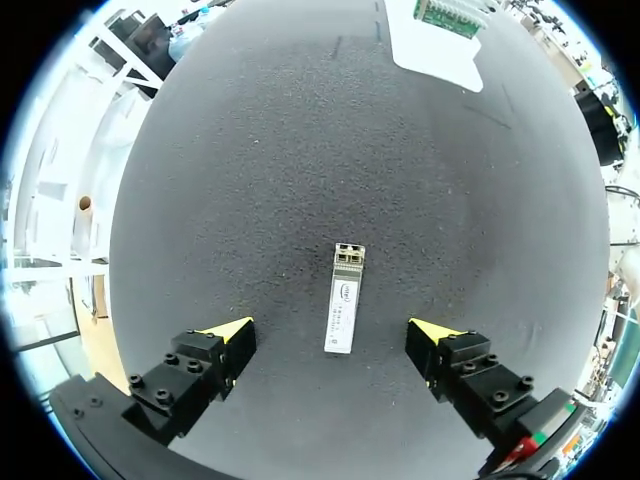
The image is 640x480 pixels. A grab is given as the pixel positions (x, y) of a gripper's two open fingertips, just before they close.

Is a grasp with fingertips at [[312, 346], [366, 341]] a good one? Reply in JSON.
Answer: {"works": true}

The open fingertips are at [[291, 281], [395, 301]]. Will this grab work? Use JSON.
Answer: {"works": true}

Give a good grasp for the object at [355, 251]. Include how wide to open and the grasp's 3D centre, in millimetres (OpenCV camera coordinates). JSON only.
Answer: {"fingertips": [[308, 296], [377, 302]], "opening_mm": 36, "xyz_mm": [7, 28, 105]}

